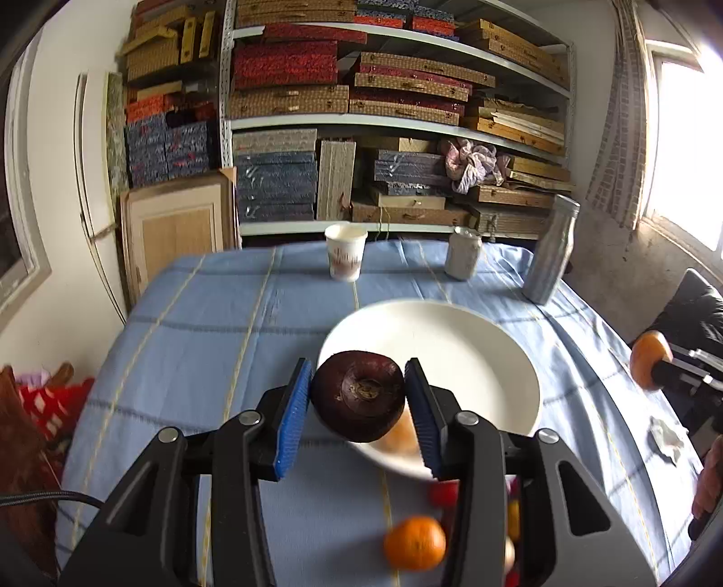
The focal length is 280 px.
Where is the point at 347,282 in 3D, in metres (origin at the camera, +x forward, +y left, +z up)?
(0.488, 0.018, 0.027)

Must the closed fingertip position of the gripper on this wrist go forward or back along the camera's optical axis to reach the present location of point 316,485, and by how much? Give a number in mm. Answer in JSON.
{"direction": "forward", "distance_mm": 75}

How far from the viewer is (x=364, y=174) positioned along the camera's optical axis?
1336mm

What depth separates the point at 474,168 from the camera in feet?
3.719

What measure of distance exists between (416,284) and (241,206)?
3.491 feet

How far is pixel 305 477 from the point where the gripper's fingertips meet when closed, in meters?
0.159

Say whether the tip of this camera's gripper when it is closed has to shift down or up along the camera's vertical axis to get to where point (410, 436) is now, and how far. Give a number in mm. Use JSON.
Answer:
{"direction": "down", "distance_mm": 86}

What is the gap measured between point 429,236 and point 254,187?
91.2cm

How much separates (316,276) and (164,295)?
286 millimetres

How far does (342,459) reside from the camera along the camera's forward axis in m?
0.229

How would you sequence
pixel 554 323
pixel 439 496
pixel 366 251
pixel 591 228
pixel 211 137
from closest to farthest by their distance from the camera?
1. pixel 439 496
2. pixel 554 323
3. pixel 366 251
4. pixel 211 137
5. pixel 591 228

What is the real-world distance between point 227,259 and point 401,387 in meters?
0.519

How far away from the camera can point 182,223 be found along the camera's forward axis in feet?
3.460

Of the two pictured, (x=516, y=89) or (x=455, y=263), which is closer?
(x=455, y=263)

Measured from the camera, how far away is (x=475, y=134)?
112.3 cm

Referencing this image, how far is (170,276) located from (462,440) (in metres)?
0.566

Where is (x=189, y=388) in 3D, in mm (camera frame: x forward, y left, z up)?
(273, 198, -107)

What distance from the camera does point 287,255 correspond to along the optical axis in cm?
55.2

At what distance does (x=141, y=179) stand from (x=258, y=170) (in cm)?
68.6

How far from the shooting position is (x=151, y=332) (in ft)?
1.078

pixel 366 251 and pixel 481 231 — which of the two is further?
pixel 481 231

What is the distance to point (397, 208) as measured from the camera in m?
1.299

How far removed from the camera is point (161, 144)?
0.973 m

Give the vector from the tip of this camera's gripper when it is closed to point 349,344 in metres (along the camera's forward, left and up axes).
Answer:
(0.200, 0.009, -0.022)

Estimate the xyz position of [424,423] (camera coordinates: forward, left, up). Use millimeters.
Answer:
(85, -23, -42)

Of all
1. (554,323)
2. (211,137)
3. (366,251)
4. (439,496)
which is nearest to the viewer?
(439,496)

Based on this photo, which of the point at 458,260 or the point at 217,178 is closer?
the point at 458,260
